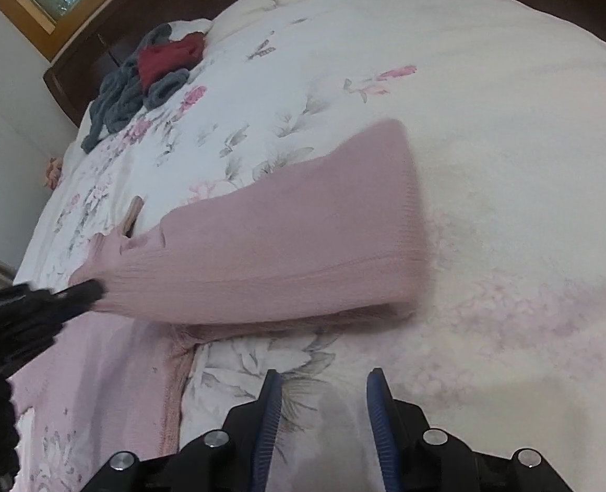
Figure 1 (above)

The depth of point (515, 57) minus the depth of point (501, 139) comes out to 2.0in.
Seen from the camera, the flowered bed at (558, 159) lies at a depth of 6.0in.
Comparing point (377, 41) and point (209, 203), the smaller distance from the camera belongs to point (209, 203).
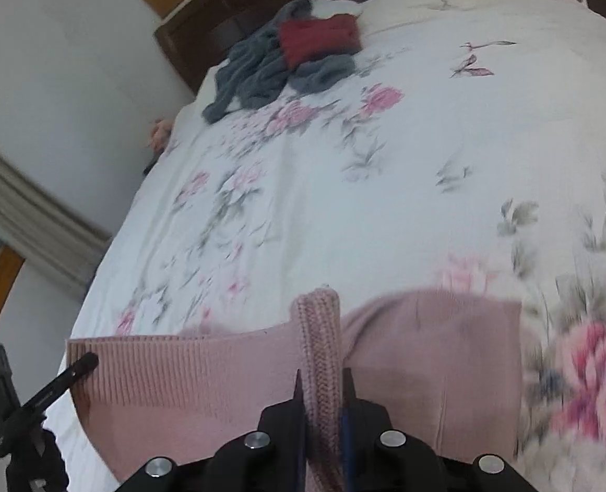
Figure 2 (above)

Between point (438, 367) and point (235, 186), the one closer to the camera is point (438, 367).
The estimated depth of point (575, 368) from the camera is 6.2in.
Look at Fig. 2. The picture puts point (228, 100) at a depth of 40.3in.
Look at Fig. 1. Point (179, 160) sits 18.4in from the camera.
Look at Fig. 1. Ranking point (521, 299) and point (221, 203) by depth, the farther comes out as point (221, 203).
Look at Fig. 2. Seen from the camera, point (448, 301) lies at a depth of 9.9in.
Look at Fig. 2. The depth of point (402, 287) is 11.9in.
